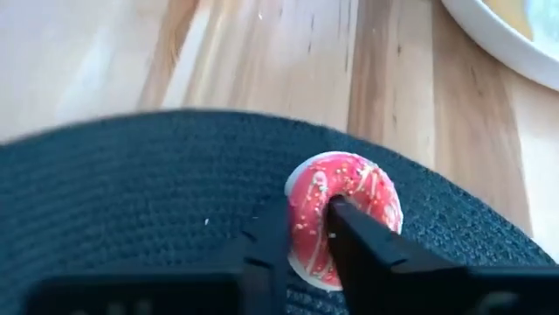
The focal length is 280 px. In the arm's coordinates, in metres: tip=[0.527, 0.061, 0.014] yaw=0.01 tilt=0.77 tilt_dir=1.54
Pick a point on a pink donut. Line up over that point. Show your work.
Pink donut: at (336, 173)
Going straight down, the gripper lands at: (312, 206)
Gap right in the image ≈ 0.007 m
Gap up in the image ≈ 0.009 m
Image right, in the arm's axes = (cos(yaw), sin(yaw)) = (cos(0.01), sin(0.01)) = (1.000, 0.010)
Image up, in the arm's axes = (-sin(yaw), cos(yaw)) = (-0.010, 1.000)
Move = gap right · image right + gap up · image up = 0.007 · (1.000, 0.010) + 0.009 · (-0.010, 1.000) = (0.007, 0.009) m
New position = tip + move = (0.527, 0.061) + (0.007, 0.009) = (0.534, 0.070) m
Distance to move = √(0.007² + 0.009²) = 0.011 m
Lined up already (within 0.02 m)? 0.011 < 0.02, so yes
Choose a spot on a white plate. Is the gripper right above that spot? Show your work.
White plate: at (530, 57)
Going straight down, the gripper lands at: (312, 206)
Gap right in the image ≈ 0.107 m
Gap up in the image ≈ 0.072 m
Image right, in the arm's axes = (cos(yaw), sin(yaw)) = (cos(0.01), sin(0.01)) = (1.000, 0.010)
Image up, in the arm's axes = (-sin(yaw), cos(yaw)) = (-0.010, 1.000)
Move = gap right · image right + gap up · image up = 0.107 · (1.000, 0.010) + 0.072 · (-0.010, 1.000) = (0.106, 0.073) m
New position = tip + move = (0.527, 0.061) + (0.106, 0.073) = (0.633, 0.134) m
Distance to move = √(0.106² + 0.073²) = 0.129 m
Lined up (within 0.02 m)? 0.129 ≥ 0.02, so no
